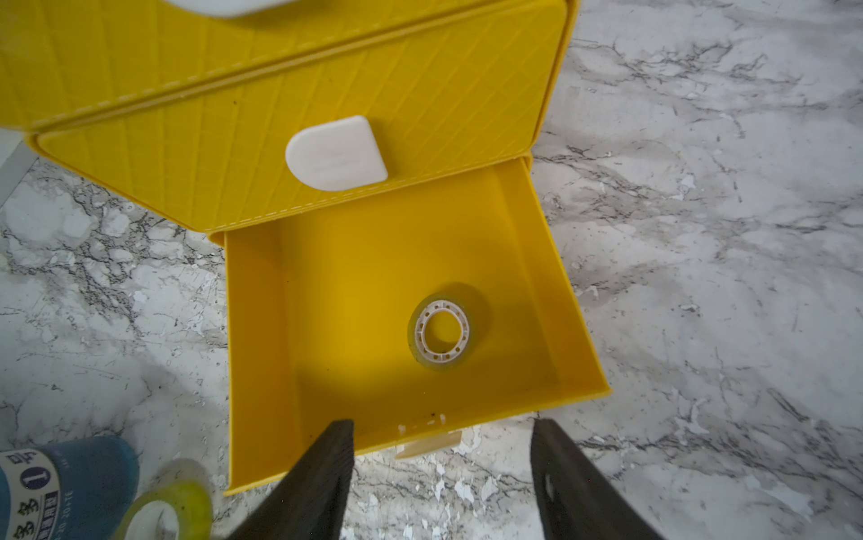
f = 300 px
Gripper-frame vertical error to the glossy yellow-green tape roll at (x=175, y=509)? Shift 11.5 centimeters down.
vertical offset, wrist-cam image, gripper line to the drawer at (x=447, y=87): Shift 9.4 centimeters up to line up.
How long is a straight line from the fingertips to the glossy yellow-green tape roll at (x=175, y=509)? Estimated at 19.8 centimeters.
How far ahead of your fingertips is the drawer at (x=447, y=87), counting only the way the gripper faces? I'd say 6.6 centimeters.
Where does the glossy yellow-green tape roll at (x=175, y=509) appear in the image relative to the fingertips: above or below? In the image, the glossy yellow-green tape roll at (x=175, y=509) is below the fingertips.
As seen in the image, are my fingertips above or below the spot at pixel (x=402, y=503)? The fingertips appear above the spot at pixel (x=402, y=503) in the image.
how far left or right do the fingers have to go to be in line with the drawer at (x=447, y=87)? 0.4 centimeters right.
